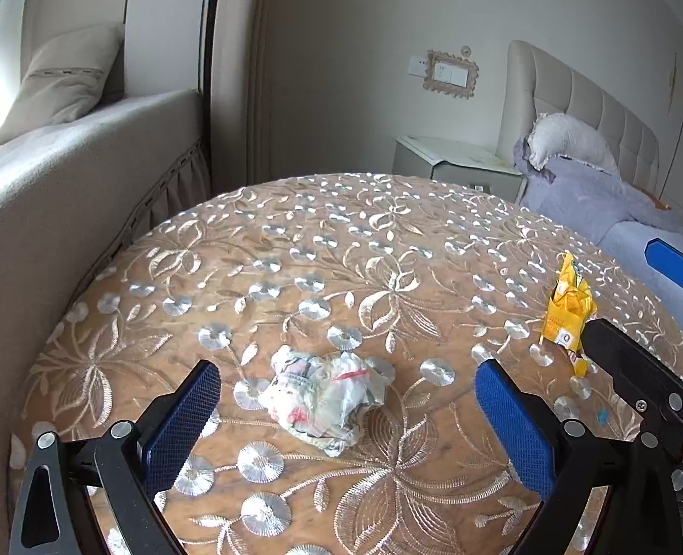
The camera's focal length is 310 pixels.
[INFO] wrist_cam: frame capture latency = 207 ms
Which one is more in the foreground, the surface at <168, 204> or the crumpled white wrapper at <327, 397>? The crumpled white wrapper at <327, 397> sits closer.
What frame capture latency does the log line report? The reported frame capture latency is 207 ms.
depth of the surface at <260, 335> That's 20.9 centimeters.
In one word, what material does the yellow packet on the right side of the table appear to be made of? Plastic
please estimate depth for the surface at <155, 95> Estimated at 63.7 centimeters.
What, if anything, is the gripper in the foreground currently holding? Nothing; its jaws are empty.
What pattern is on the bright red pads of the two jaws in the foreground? The pads are blue, not red.
